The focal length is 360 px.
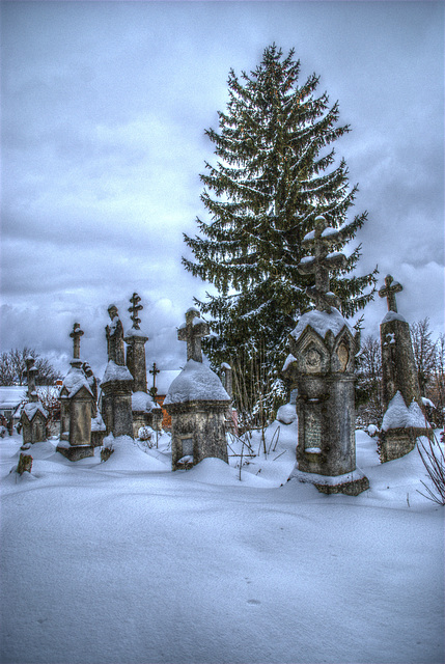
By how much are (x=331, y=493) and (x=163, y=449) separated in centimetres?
584

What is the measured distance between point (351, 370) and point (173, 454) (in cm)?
263

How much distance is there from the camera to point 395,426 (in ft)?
19.1

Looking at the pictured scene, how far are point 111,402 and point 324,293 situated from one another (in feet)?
14.8

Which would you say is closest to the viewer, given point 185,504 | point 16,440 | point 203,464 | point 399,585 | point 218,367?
point 399,585

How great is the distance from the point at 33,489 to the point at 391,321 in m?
5.88

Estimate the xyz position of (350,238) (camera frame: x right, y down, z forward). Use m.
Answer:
(4.04, -2.97, 11.45)

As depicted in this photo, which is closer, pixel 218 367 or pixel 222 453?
pixel 222 453

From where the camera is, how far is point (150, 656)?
126cm

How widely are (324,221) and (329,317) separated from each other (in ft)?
3.93

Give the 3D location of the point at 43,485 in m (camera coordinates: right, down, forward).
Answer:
(-1.64, 1.40, 3.31)

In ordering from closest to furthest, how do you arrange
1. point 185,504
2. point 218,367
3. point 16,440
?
point 185,504, point 218,367, point 16,440

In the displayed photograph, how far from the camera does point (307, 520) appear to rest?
2660 mm

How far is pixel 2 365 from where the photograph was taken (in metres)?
38.5

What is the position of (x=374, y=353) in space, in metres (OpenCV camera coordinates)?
(8.61, 1.20, 20.42)

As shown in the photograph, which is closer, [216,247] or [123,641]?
[123,641]

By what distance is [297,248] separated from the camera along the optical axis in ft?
37.4

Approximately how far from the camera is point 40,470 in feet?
16.2

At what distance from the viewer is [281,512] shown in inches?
110

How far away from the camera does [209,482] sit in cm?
412

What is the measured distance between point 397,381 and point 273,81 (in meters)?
11.9

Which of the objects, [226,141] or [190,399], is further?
[226,141]

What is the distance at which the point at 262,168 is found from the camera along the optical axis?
12.4m
